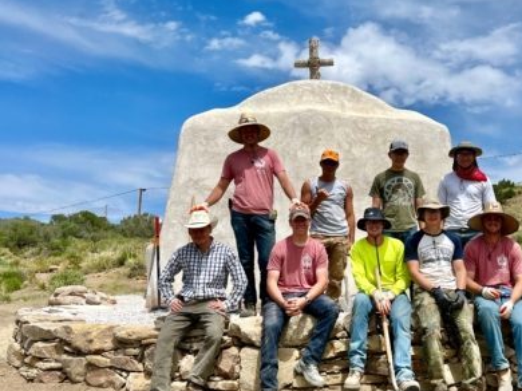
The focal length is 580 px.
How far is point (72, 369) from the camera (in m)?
5.33
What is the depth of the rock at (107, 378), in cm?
519.1
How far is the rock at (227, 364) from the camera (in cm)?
486.3
